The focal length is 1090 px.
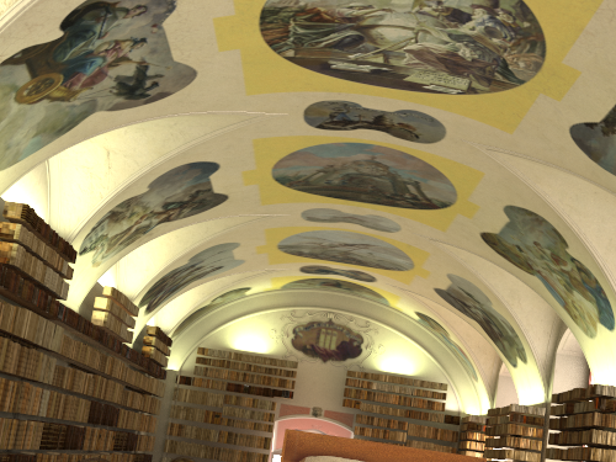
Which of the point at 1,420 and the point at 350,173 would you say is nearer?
the point at 1,420

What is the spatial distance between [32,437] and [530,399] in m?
15.1

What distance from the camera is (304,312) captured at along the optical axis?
37.6 m

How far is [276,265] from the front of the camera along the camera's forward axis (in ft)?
108

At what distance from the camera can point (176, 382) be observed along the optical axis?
119 feet

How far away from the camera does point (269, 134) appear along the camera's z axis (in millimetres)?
19475

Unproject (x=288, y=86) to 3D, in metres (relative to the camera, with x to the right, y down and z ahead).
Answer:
(-0.30, -2.24, 17.01)

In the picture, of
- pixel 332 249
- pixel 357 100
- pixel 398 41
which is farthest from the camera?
pixel 332 249

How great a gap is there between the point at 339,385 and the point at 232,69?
22554 mm

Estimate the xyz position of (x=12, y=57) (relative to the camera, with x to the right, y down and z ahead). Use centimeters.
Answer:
(-345, -203, 1285)

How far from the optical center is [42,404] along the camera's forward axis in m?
18.9

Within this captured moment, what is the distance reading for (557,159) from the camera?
17144mm

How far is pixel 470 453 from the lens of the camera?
34.5m

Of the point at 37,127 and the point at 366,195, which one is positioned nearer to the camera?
the point at 37,127

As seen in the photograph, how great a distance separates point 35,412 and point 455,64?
911 cm

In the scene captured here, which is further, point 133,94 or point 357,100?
point 357,100

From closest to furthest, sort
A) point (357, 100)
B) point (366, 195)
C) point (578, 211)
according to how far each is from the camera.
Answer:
point (357, 100)
point (578, 211)
point (366, 195)

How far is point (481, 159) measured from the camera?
18.9 meters

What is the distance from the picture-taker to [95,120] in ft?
52.7

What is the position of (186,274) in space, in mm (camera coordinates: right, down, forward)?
(-3298, 1173, 29764)

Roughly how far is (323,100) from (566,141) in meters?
3.94

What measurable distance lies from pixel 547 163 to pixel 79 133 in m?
7.35

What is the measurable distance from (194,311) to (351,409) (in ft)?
20.8
